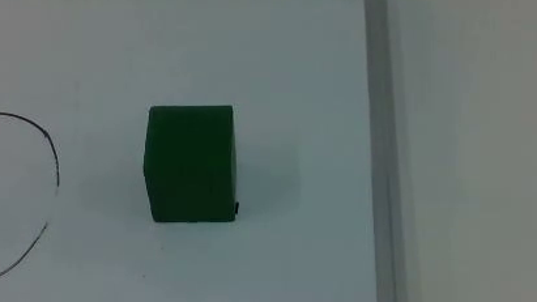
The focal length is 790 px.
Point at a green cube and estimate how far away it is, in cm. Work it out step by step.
Position in the image: (190, 140)
Edge pixels: (190, 106), (190, 221)
Size in pixels = 221 - 106 = 115 px
Physical size: about 6.7 cm
Depth = focal length * physical size / size in pixels = 790 * 6.7 / 115 = 46.0 cm
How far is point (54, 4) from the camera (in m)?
0.604
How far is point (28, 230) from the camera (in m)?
0.470
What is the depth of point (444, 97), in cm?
53.3
